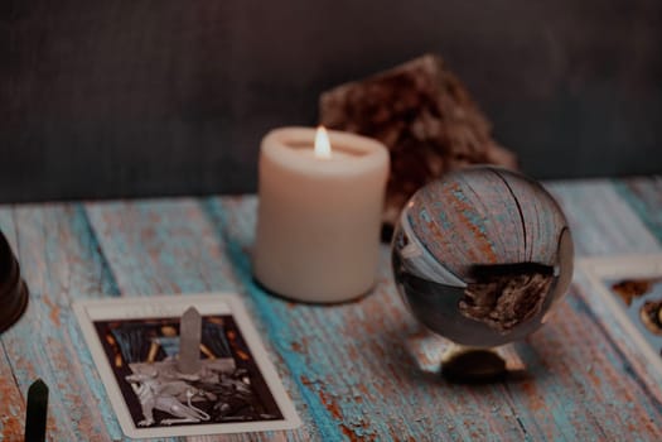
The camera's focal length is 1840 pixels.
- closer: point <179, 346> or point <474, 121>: point <179, 346>
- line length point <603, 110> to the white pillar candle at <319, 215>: 23.6 cm
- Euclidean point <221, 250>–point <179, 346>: 10.9 cm
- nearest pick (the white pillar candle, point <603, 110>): the white pillar candle
